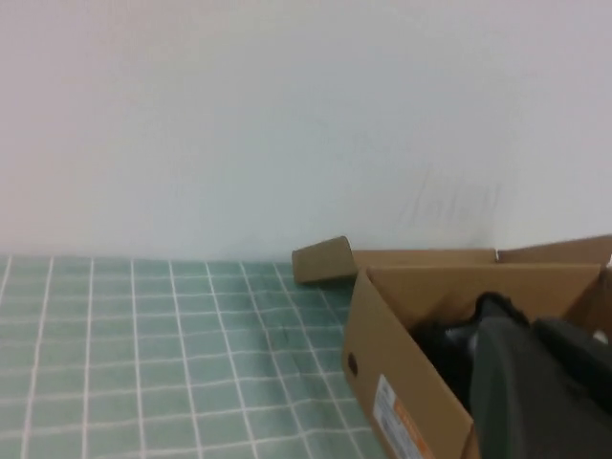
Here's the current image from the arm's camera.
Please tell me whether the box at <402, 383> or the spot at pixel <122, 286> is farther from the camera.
the spot at pixel <122, 286>
